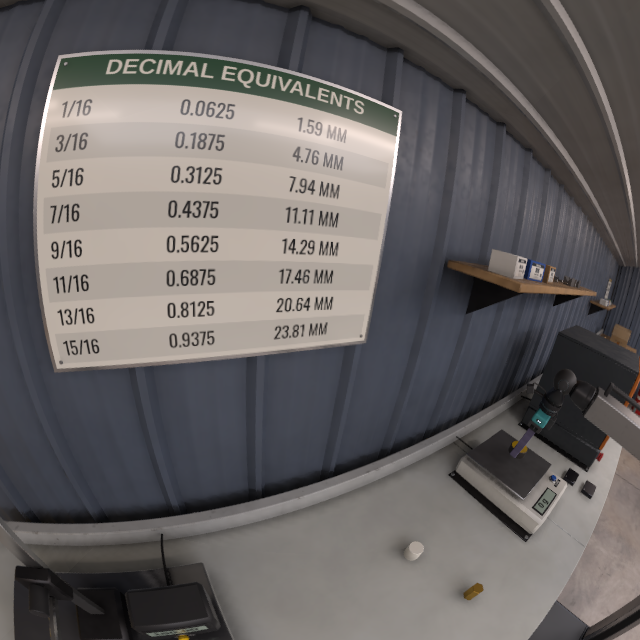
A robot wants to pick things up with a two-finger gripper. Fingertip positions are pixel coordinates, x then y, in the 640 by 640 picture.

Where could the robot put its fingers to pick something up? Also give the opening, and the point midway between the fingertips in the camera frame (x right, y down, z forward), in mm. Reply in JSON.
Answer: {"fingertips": [[402, 547], [421, 559]], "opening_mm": 59, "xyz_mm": [226, 574, 551]}

